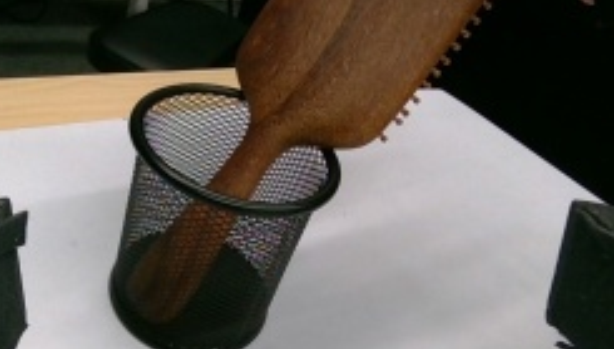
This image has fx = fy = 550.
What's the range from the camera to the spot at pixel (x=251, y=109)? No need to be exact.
approx. 248 mm
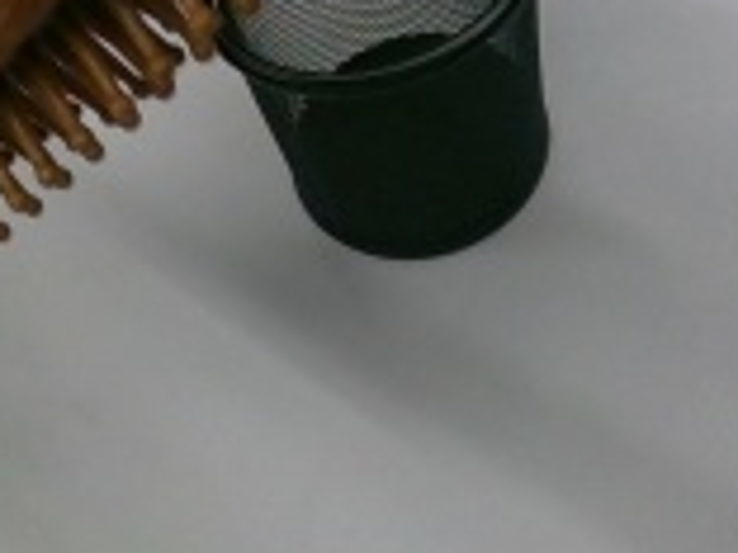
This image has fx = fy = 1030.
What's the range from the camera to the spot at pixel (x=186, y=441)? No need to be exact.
approx. 316 mm
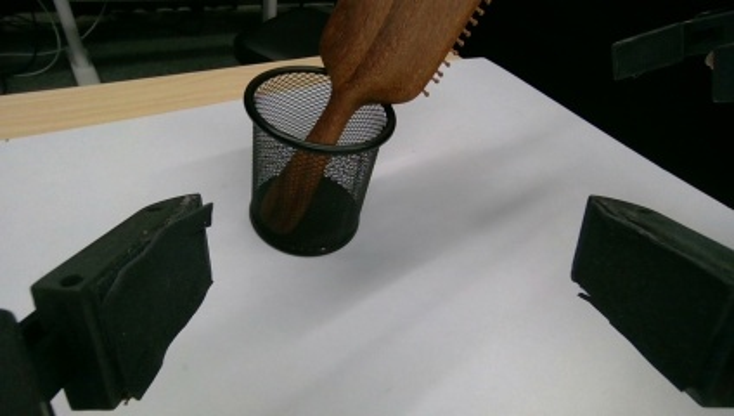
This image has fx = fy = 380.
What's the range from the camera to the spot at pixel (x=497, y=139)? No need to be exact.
approx. 431 mm
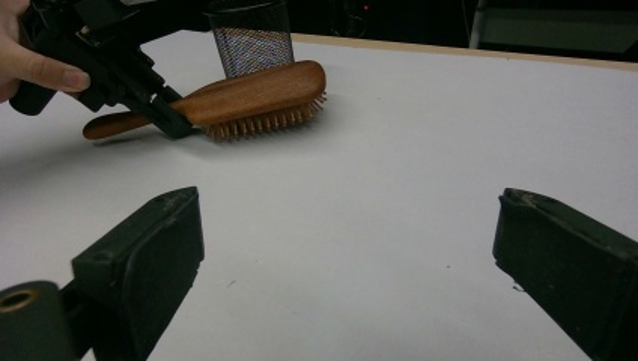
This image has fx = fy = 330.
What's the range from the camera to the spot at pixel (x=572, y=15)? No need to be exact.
approx. 1288 mm
